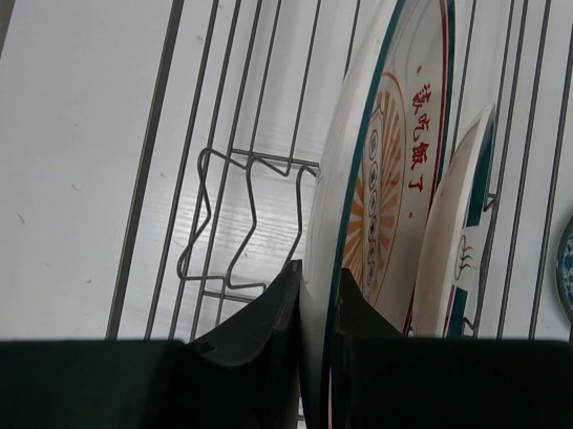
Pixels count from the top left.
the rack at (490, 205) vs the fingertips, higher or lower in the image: higher
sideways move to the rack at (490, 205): 130 millimetres to the right
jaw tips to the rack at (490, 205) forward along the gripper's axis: 145 millimetres
